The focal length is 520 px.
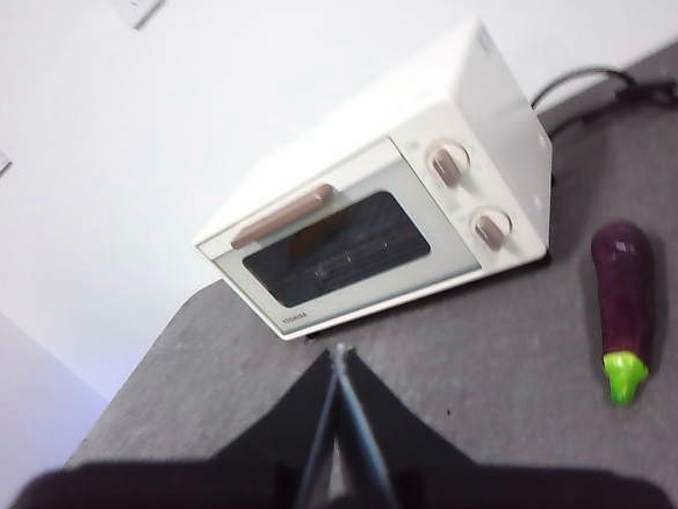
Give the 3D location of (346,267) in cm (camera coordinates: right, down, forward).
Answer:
(0.8, 1.5, 57.6)

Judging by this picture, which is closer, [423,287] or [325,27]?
[423,287]

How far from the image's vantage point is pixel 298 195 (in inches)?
20.48

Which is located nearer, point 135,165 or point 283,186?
point 283,186

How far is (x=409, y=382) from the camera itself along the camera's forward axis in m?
0.51

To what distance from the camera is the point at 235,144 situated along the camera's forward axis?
0.96 metres

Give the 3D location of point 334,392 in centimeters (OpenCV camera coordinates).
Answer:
(-0.1, 2.8, 10.6)

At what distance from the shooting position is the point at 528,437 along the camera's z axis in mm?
381

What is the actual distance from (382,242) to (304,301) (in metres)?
0.15

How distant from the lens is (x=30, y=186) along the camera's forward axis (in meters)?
1.14

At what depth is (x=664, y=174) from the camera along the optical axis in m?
0.51

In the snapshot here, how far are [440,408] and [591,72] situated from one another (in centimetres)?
41.4

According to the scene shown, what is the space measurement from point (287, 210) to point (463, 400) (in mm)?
240

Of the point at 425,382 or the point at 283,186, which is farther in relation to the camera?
the point at 283,186

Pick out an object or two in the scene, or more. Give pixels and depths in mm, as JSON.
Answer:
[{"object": "eggplant", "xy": [624, 302], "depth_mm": 376}, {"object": "oven", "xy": [391, 205], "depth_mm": 497}]

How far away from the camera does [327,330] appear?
0.69 meters

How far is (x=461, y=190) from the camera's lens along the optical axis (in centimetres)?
46.0

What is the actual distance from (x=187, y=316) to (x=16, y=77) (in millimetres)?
557
